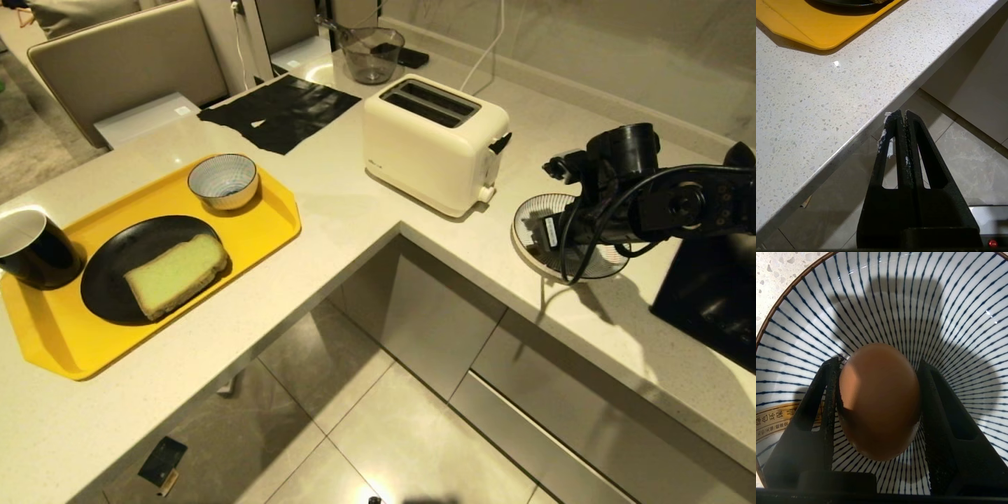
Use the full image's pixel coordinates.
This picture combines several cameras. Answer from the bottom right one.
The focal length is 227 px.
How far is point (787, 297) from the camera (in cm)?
11.6
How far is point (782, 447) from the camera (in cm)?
7.6
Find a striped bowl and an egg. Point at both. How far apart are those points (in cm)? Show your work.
Striped bowl: at (982, 322), depth ≈ 14.5 cm
Egg: at (879, 400), depth ≈ 10.2 cm
Offset in the image plane ≈ 8.5 cm
Depth offset = 14.5 − 10.2 = 4.3 cm
Total distance = √(offset in the image plane² + depth offset²) = √(8.5² + 4.3²) = 9.5 cm
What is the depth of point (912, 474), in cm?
14.9
